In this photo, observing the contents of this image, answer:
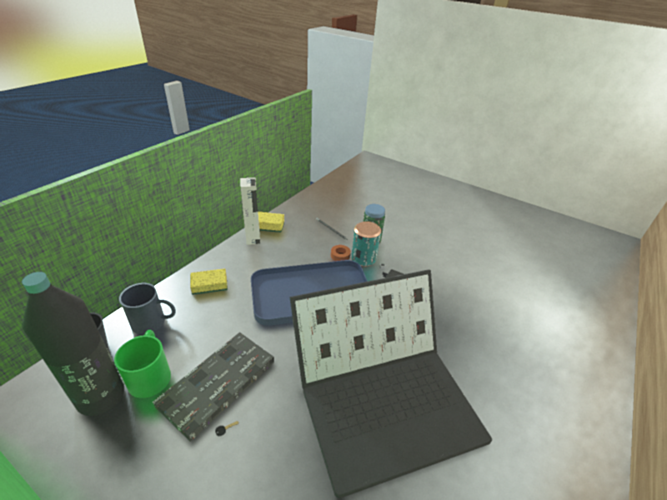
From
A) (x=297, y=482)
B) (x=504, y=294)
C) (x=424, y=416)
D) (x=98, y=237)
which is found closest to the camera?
(x=297, y=482)

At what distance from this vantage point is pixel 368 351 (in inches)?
32.71

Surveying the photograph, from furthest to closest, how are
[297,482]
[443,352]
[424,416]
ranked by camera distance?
1. [443,352]
2. [424,416]
3. [297,482]

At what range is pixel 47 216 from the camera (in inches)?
40.12

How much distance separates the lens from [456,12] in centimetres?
128.4

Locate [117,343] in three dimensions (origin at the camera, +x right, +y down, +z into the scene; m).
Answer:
(-0.478, 0.208, 0.869)

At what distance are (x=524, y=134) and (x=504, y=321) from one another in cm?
72.2

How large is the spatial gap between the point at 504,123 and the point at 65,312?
1.380 metres

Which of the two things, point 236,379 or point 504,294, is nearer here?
point 236,379

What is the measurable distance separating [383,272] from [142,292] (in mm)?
602

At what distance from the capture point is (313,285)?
3.432 feet

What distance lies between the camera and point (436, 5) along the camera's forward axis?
1306 millimetres

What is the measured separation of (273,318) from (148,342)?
0.873 ft

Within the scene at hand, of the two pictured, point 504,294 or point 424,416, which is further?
point 504,294

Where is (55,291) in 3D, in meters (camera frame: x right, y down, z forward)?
(-0.427, 0.063, 0.602)

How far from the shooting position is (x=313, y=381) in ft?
2.628

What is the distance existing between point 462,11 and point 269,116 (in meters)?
0.784

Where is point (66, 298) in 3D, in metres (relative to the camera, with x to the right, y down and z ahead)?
(-0.419, 0.077, 0.615)

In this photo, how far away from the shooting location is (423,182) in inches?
60.60

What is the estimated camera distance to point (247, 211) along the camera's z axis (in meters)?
1.098

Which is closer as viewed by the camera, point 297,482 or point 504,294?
point 297,482

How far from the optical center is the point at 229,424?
2.422ft

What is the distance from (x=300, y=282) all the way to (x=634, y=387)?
0.800 meters
